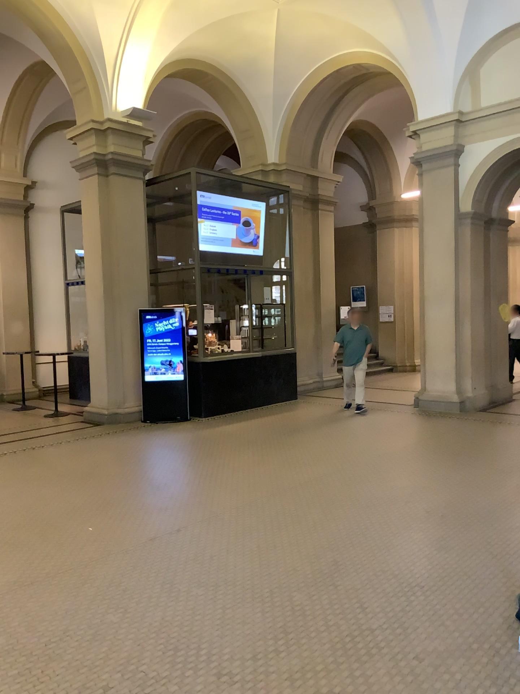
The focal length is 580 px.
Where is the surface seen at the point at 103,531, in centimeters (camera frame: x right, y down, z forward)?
(-119, 146, 439)

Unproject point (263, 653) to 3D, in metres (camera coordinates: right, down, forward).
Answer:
(0.02, 1.51, 2.78)

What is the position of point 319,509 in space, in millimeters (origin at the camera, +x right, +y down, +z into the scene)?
(502, 1409, 4770)

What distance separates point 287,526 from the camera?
174 inches

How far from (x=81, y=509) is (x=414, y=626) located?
2976 mm

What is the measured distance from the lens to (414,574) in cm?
355

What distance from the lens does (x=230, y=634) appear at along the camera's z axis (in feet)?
9.68

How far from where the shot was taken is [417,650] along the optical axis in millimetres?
2773

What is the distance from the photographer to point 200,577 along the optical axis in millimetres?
3592

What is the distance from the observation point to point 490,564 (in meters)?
3.66

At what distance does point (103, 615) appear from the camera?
3.18m

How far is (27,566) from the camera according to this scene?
3.80 m

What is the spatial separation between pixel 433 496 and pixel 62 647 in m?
3.27

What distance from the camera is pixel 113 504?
16.4 ft
